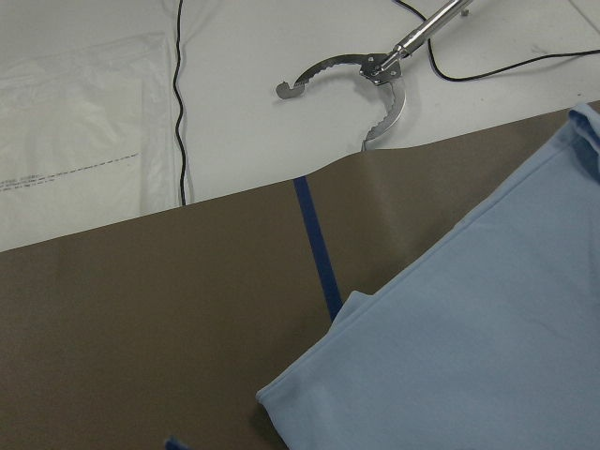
Query: Is pixel (127, 129) at a shallower depth than pixel (547, 297)?
A) No B) Yes
Result: A
Query: Is pixel (144, 37) at a shallower depth than pixel (307, 183)?
A) Yes B) No
Result: B
Query: How distant is pixel (379, 286) from pixel (127, 129)?
A) 391 mm B) 227 mm
Result: A
